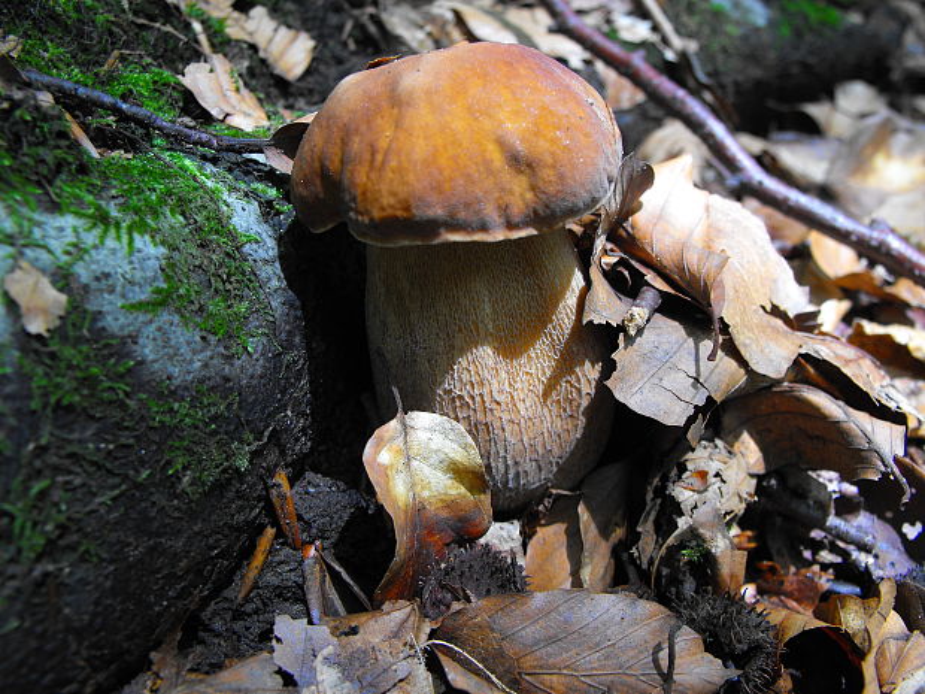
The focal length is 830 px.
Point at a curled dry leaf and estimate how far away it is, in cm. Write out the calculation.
Pixel: (719, 264)
Edges: (654, 185), (795, 355)
Apparent span = sqrt((795 - 654)^2 + (355 - 185)^2) = 221 px
True span ≈ 6.8 cm
Depth = focal length * true span / apparent span = 830 * 6.8 / 221 = 25.5 cm
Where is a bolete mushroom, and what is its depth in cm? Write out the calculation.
Pixel: (476, 245)
Edges: (427, 52), (539, 491)
Apparent span = sqrt((539 - 427)^2 + (491 - 52)^2) = 453 px
True span ≈ 11.2 cm
Depth = focal length * true span / apparent span = 830 * 11.2 / 453 = 20.5 cm
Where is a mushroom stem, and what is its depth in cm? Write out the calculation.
Pixel: (494, 354)
Edges: (408, 247), (587, 470)
Apparent span = sqrt((587 - 408)^2 + (470 - 247)^2) = 286 px
True span ≈ 7.8 cm
Depth = focal length * true span / apparent span = 830 * 7.8 / 286 = 22.6 cm
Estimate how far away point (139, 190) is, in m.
0.195
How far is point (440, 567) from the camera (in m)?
0.222
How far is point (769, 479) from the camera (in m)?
0.258
